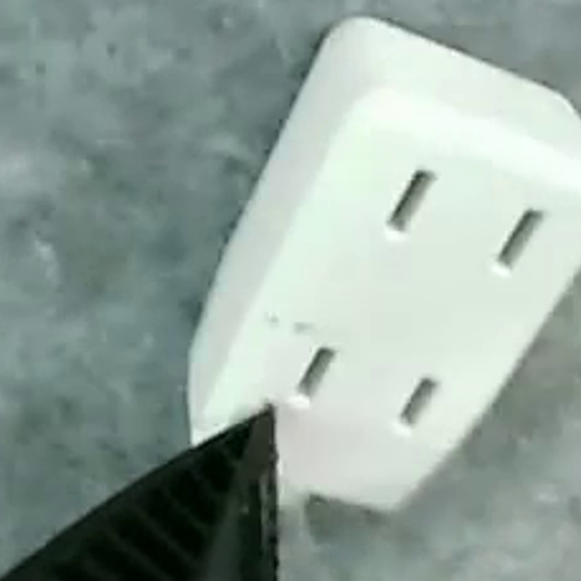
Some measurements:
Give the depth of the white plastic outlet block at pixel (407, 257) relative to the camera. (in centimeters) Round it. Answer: 11cm or so.
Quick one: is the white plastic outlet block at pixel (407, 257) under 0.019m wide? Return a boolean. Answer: false
